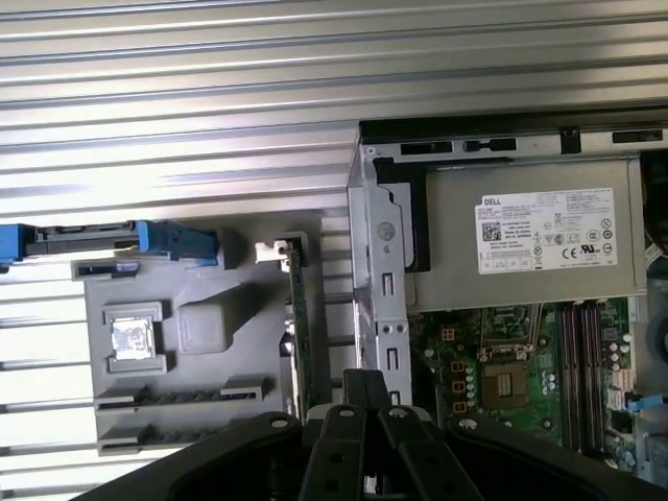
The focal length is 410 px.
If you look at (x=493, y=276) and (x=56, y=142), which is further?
(x=56, y=142)

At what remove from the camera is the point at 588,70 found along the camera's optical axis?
37.6cm

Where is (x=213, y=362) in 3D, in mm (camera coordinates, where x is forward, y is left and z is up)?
(372, 110, -97)

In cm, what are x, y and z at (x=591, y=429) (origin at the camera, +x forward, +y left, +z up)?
(36.7, -23.1, -15.7)

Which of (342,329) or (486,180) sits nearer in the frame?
(486,180)

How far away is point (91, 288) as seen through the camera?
36.9 cm

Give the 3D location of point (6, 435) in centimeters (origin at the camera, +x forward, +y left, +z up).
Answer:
(38.0, 30.5, -16.8)

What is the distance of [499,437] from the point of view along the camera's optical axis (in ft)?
0.33

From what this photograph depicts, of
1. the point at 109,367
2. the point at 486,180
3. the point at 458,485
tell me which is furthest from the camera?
the point at 109,367

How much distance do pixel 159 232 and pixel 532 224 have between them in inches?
8.05

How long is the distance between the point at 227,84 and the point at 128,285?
0.668 feet

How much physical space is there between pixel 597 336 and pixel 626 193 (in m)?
0.19

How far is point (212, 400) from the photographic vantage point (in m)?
0.36

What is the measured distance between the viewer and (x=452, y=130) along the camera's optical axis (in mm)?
213

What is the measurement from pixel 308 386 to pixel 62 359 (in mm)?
235

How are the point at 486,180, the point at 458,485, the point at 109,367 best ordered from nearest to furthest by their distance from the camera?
the point at 458,485
the point at 486,180
the point at 109,367

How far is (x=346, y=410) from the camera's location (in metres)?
0.11

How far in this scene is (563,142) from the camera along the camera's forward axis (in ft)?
0.70

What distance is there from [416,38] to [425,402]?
31.8 centimetres

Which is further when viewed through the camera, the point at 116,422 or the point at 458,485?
the point at 116,422

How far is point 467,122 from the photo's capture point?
0.702 feet

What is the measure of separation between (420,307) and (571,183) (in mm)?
108

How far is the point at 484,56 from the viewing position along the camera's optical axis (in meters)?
0.38
